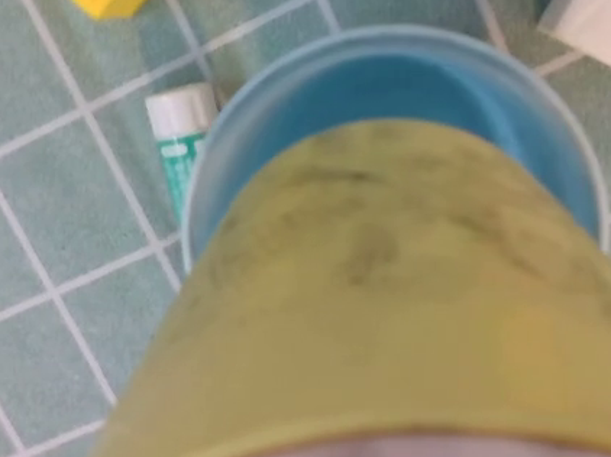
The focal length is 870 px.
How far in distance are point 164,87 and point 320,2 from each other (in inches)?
2.32

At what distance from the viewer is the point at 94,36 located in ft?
0.944

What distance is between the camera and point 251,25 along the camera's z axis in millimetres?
280

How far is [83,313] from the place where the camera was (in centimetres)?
31.4

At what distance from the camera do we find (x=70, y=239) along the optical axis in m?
0.307

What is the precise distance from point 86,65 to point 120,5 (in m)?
0.044

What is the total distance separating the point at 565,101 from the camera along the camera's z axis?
0.279 meters

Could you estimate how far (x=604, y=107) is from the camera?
279 mm

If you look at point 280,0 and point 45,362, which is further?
point 45,362

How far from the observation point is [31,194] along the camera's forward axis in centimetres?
30.4

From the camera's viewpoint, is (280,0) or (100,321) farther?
(100,321)

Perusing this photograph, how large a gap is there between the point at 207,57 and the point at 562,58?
0.111 meters

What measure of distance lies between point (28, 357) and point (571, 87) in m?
0.211

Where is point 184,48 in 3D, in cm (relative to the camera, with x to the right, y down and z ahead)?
(-4.0, -5.9, 28.5)

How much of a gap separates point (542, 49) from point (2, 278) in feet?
0.659

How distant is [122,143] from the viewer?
296 millimetres

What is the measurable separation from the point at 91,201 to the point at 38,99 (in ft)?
0.130

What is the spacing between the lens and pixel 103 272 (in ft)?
1.015

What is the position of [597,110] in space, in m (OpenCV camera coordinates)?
(0.091, -0.037, 0.279)

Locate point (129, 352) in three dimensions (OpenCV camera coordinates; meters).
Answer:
(-0.064, 0.045, 0.316)

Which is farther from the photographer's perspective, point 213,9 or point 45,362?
point 45,362
